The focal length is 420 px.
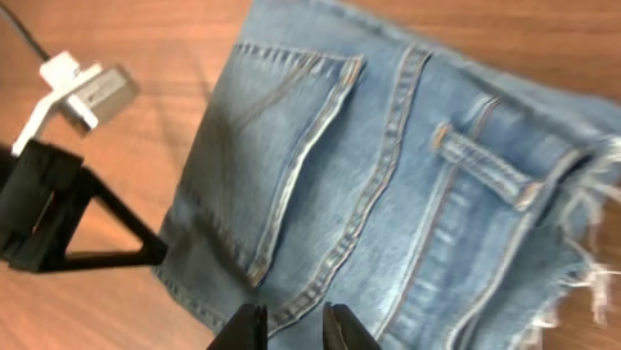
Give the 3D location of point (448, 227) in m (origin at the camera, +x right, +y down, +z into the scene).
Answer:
(0.070, 0.027, 0.217)

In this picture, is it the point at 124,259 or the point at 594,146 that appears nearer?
the point at 594,146

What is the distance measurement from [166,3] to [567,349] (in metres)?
0.397

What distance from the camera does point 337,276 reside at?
0.822 ft

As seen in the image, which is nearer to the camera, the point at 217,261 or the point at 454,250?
the point at 454,250

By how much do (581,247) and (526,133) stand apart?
0.198 ft

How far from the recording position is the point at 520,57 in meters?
0.235

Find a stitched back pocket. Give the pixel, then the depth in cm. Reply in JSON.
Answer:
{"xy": [274, 146], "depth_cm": 28.4}

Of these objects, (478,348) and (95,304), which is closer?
(478,348)

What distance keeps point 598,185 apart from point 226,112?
23.5 cm

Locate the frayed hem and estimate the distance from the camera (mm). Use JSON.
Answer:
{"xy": [588, 274], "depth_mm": 202}

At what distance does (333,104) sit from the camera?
26.4 cm

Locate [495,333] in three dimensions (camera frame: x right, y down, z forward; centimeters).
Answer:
(9.1, 7.8, 21.0)

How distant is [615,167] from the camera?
7.75 inches

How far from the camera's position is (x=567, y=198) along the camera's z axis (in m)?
0.197

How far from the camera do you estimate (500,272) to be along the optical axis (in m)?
0.205

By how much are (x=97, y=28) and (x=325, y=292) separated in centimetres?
36.9

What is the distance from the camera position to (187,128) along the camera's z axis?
1.140 ft

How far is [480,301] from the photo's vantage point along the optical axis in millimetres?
209
